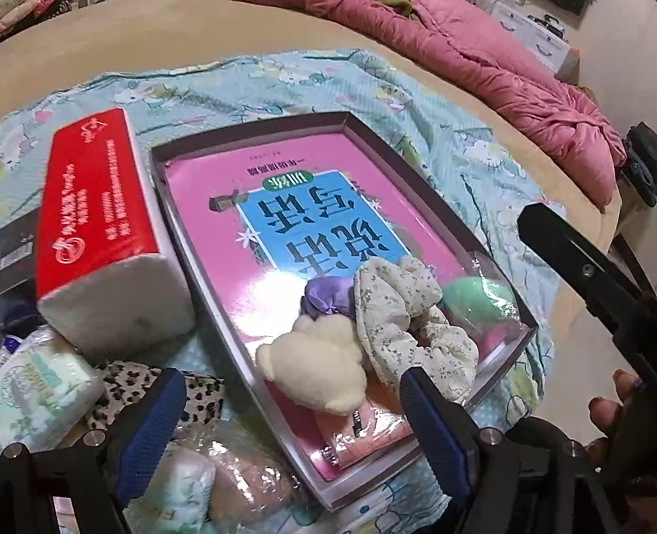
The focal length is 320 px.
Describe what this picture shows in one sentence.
Black gripper arms reach over a bed with a patterned blue sheet, where a shallow box holding a plush toy, scrunchies and small wrapped items sits among various packages.
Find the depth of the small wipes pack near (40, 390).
0.099 m
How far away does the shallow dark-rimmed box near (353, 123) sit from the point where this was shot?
0.339 m
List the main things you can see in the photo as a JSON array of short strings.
["shallow tray-like box", "cream plush toy", "purple scrunchie", "floral scrunchie", "red and white package", "leopard-print cloth", "green item in clear plastic", "patterned blue sheet", "pink quilt", "black gripper arms"]
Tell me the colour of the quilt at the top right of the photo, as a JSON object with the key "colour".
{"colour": "pink"}
